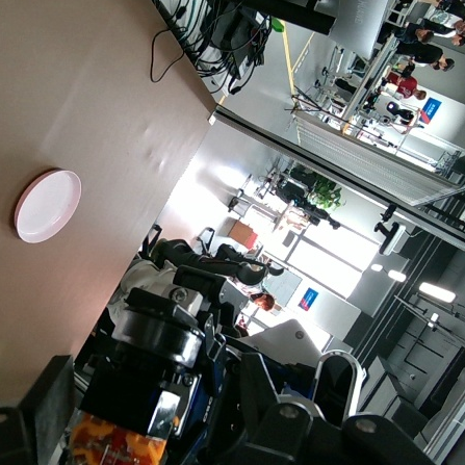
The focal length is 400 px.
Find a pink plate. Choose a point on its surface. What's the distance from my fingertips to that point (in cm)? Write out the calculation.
Where the fingertips would meet: pixel (159, 371), depth ≈ 16.4 cm
Pink plate: pixel (48, 204), depth ≈ 90.1 cm
Forward = object depth − fingertip depth = 90.1 − 16.4 = 73.7 cm
Right of the fingertips ≈ -29.6 cm
Down from the fingertips ≈ -9.6 cm
Total distance = √(forward² + right² + down²) = √(73.7² + (-29.6)² + (-9.6)²) = 80.0 cm
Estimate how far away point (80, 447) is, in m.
0.142
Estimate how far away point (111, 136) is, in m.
1.000
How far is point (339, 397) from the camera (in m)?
0.237
